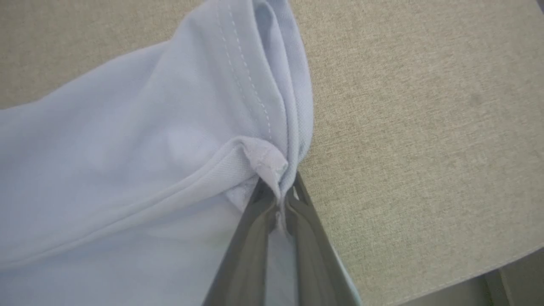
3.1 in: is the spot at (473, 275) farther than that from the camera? yes
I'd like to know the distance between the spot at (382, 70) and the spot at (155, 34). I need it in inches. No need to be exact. Roughly 6 in.
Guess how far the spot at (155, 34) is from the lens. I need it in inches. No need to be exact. Close to 5 in.
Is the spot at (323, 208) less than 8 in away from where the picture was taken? yes
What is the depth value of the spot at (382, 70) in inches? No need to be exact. It's roughly 5 in from the lens.
